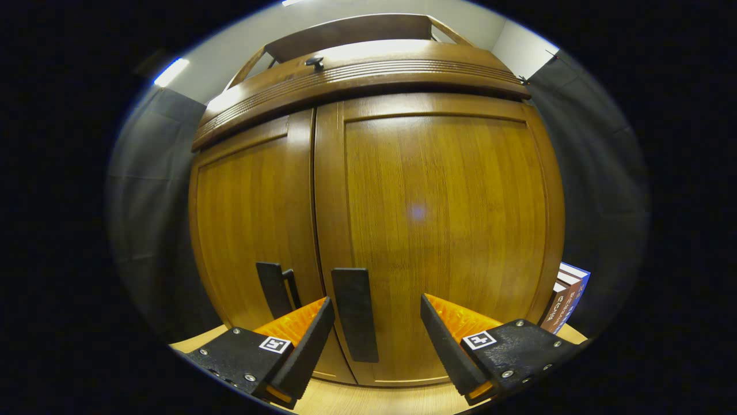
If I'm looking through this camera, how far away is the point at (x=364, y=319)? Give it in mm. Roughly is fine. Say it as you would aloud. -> one hundred thirty-eight millimetres
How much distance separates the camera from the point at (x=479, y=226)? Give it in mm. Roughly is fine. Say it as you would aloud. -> one hundred fifty-two millimetres
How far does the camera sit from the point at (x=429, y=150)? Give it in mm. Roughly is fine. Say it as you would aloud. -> one hundred fifty-nine millimetres
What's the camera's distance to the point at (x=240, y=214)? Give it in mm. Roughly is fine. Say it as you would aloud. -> one hundred ninety-four millimetres
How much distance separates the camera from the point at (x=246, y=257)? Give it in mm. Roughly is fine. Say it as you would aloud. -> one hundred ninety-five millimetres
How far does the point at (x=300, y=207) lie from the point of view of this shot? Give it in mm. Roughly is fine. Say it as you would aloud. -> one hundred eighty millimetres
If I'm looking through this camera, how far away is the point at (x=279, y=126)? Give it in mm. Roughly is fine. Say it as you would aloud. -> one hundred eighty-six millimetres
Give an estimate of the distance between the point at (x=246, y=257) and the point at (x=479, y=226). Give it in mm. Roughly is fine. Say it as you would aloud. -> two hundred seventy-two millimetres
